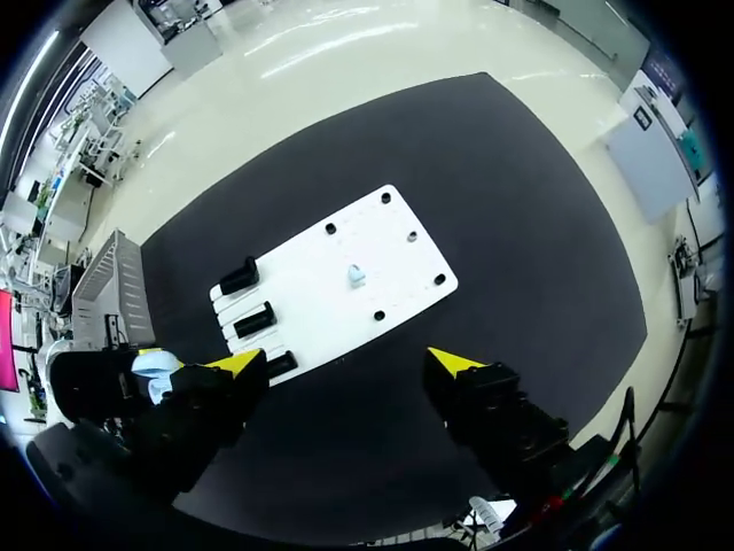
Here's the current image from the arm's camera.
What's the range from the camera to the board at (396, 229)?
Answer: 29.1 centimeters
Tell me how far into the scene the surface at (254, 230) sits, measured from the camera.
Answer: 32.6 centimeters
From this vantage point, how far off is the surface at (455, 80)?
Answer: 35.7 centimeters
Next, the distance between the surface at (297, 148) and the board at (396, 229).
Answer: 21.2 centimeters
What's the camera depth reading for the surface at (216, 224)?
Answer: 34.1 centimeters
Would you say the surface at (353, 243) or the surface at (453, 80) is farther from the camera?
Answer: The surface at (453, 80)
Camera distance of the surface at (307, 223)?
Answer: 31.6 centimeters
